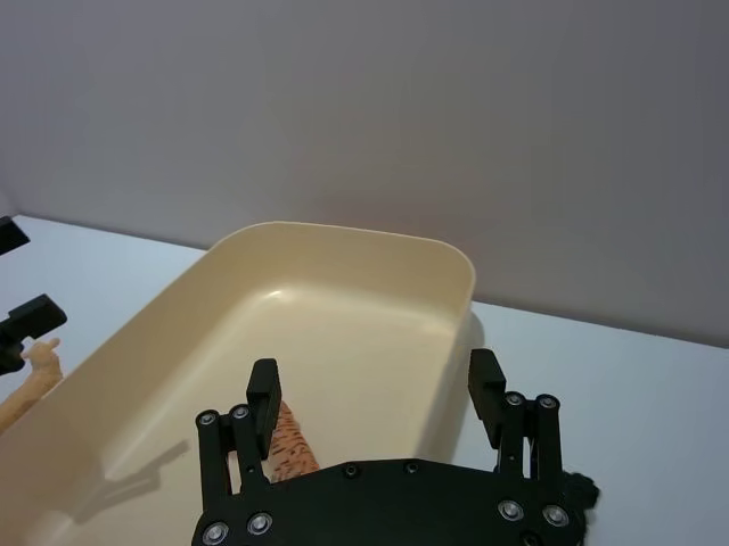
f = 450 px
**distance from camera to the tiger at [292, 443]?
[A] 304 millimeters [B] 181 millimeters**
[A]

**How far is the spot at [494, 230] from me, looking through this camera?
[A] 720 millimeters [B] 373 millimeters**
[B]

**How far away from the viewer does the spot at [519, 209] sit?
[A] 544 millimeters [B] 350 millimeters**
[B]

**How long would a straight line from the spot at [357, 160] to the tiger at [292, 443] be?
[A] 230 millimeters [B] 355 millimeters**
[A]

